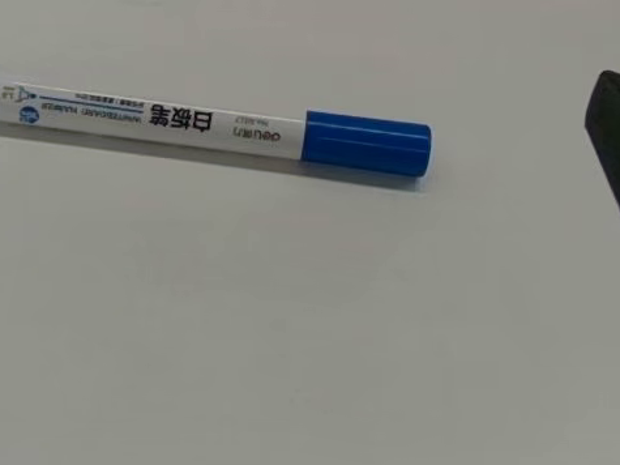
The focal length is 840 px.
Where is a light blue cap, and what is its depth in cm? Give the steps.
Location: (347, 141)
Edges: (305, 134), (429, 152)
Span in pixels = √((429 - 305)² + (152 - 134)²) = 125 px
Physical span ≈ 3.8 cm
Distance = focal length · physical span / span in pixels = 840 · 3.8 / 125 = 25.5 cm
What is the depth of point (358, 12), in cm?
33.7
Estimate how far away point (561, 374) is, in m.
0.213
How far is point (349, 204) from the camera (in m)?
0.255
